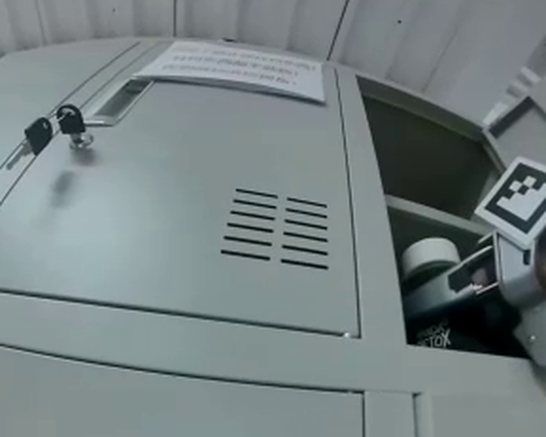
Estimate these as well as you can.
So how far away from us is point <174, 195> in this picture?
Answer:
Estimated at 7.7 in.
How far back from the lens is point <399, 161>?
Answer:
20.0 in.
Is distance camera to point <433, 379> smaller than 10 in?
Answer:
yes
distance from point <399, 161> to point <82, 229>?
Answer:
19.5 in or so.
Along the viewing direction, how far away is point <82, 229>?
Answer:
I'd say 6.6 in.
